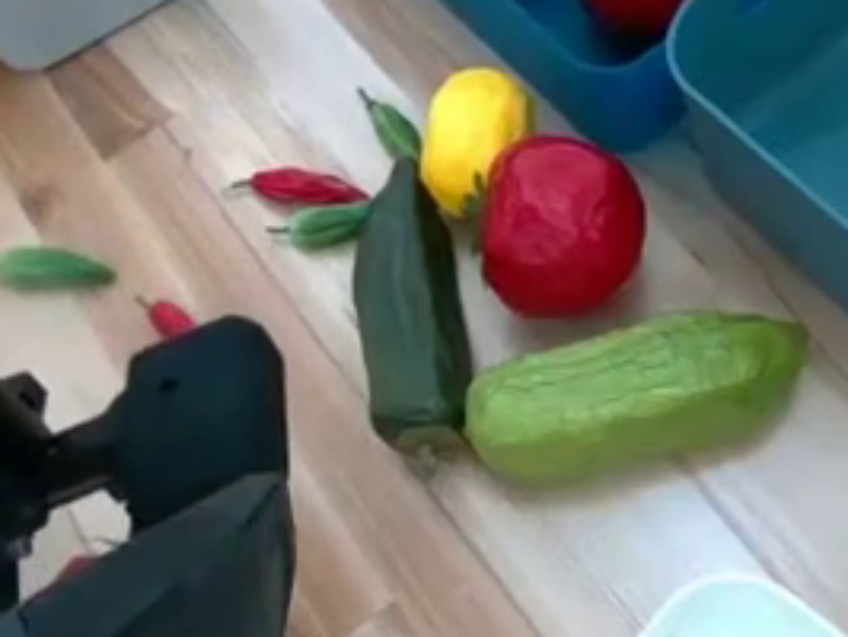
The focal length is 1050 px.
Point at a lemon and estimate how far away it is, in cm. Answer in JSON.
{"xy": [476, 128], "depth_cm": 41.4}
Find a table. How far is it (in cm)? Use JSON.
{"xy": [278, 71], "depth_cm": 50.4}
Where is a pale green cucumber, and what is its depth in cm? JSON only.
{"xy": [636, 390], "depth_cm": 36.0}
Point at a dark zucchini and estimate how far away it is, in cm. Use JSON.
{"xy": [409, 316], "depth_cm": 40.0}
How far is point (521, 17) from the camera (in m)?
0.404
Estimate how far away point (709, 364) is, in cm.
36.1
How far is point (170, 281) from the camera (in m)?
0.462
